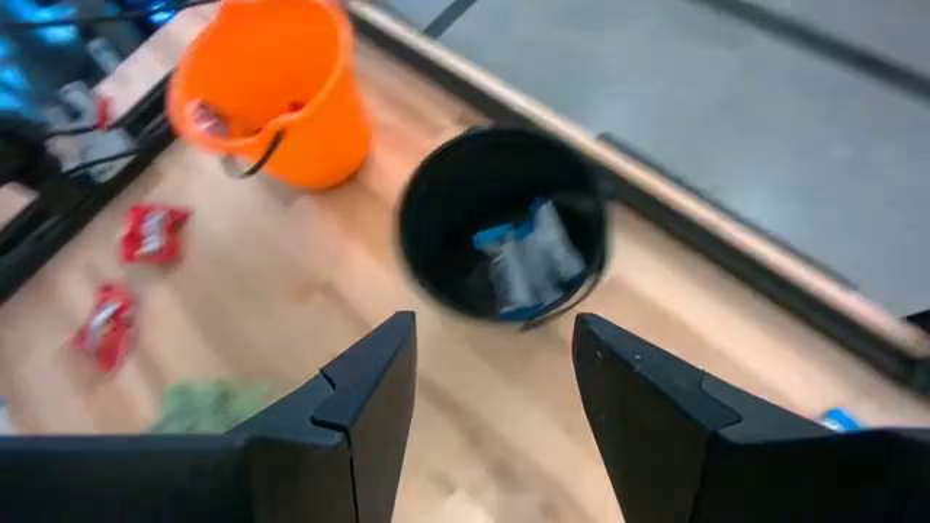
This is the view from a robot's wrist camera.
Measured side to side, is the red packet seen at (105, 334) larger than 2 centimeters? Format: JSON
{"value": true}
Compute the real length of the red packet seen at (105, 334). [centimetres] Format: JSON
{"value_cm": 7}
